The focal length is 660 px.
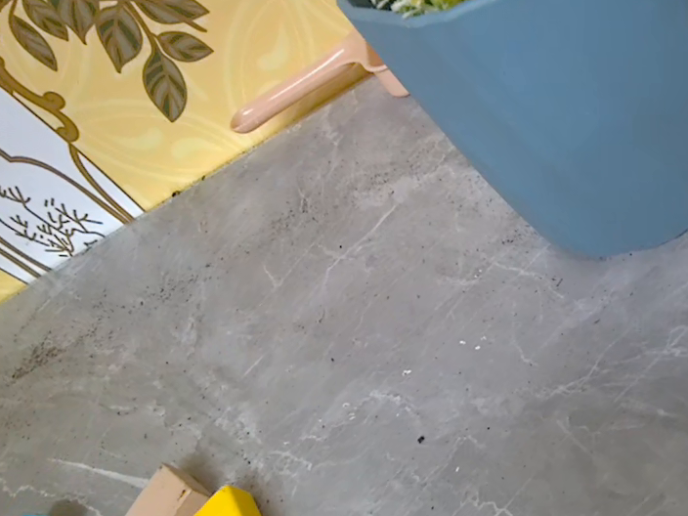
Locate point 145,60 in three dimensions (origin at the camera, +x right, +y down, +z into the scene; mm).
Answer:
(-118, -115, 529)

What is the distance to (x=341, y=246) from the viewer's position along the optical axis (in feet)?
1.30

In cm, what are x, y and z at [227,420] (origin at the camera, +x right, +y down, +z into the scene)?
(-5.6, 8.0, 36.6)

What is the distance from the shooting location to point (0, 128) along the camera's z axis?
0.55 metres

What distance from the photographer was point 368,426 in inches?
11.92

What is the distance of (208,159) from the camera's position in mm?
567

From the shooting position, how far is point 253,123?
501 millimetres

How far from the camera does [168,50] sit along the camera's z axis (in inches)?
20.66

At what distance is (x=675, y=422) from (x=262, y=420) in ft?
0.69

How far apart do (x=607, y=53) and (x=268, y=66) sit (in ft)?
1.21

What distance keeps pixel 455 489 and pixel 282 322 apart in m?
0.16

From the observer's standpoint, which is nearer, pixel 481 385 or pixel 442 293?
pixel 481 385

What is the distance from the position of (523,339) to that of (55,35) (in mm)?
374

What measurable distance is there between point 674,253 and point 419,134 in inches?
7.72

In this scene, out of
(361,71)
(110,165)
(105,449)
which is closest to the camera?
(105,449)

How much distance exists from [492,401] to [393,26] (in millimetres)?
136

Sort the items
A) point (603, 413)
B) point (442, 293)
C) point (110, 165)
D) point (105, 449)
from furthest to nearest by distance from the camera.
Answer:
point (110, 165), point (105, 449), point (442, 293), point (603, 413)

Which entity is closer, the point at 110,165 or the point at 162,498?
the point at 162,498

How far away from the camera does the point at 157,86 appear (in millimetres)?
538

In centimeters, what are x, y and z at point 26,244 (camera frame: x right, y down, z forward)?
(-22.4, 0.0, 61.0)

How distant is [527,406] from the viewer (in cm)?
25.4

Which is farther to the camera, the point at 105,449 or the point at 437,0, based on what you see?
the point at 105,449

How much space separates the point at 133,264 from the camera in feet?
1.72
